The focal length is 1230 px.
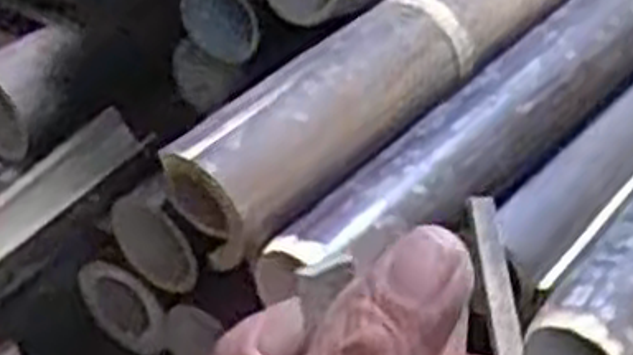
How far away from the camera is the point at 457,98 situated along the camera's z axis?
2.301 feet

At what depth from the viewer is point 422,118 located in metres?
0.68

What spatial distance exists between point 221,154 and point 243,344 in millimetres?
318

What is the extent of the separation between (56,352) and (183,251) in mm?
166

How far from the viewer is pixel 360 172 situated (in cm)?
63.9

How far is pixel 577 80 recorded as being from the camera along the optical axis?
761 mm

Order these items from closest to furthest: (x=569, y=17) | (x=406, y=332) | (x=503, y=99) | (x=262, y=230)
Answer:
(x=406, y=332) < (x=262, y=230) < (x=503, y=99) < (x=569, y=17)

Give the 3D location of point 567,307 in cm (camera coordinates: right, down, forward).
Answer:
(12.6, 6.5, 61.1)

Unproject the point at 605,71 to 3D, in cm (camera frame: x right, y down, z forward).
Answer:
(18.4, -6.7, 77.3)

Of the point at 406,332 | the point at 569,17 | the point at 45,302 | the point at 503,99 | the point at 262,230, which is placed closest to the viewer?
the point at 406,332

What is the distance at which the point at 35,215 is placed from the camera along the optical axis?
852 mm

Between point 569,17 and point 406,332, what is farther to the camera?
point 569,17

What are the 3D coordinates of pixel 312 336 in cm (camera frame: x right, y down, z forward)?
(-0.1, 3.5, 27.3)

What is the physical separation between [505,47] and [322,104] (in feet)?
0.50

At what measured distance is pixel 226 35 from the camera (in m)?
0.85

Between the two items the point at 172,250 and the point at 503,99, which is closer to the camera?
the point at 503,99

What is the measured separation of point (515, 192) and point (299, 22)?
0.17 metres

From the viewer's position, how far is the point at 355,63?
2.225 feet

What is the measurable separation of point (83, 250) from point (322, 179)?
0.907 ft

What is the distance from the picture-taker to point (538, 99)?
0.72 metres

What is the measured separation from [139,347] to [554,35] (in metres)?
0.36

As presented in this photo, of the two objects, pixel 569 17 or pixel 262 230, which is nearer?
pixel 262 230

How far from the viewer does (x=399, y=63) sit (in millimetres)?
691
